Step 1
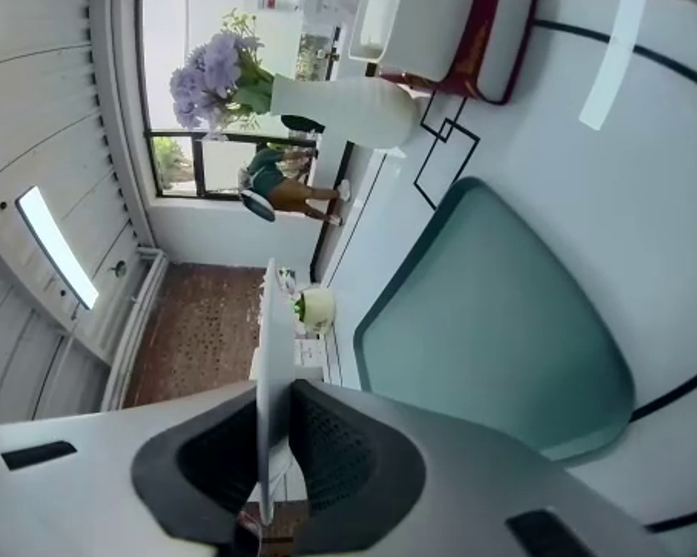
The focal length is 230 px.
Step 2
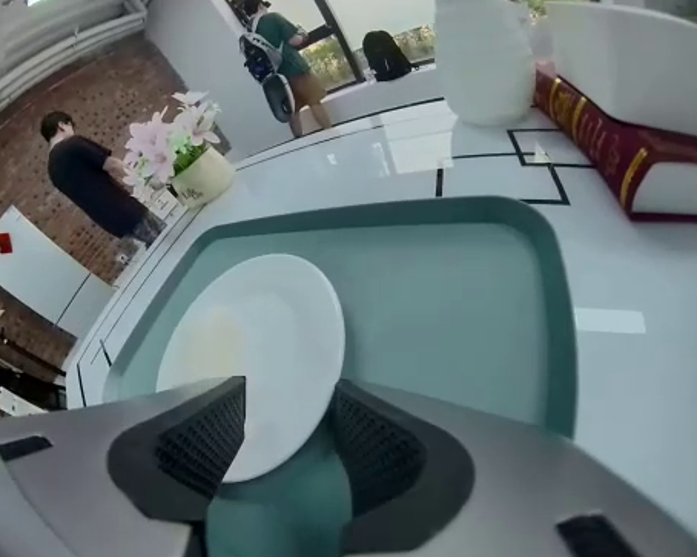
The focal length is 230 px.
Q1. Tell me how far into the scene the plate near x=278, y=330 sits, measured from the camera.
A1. 5.2 inches.

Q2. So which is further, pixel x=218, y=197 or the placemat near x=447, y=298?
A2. Pixel x=218, y=197.

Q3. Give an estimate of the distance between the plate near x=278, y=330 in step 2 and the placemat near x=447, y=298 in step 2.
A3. 3.8 inches.

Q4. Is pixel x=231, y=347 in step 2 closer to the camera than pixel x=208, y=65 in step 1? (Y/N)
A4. Y.

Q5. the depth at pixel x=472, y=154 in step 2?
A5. 7.6 inches.

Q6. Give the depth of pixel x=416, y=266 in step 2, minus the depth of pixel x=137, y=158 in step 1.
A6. -66.4 inches.

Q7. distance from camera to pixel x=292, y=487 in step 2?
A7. 3.8 inches.

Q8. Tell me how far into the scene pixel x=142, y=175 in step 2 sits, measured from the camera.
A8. 10.4 inches.

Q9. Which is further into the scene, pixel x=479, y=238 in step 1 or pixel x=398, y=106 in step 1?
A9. Pixel x=398, y=106 in step 1.

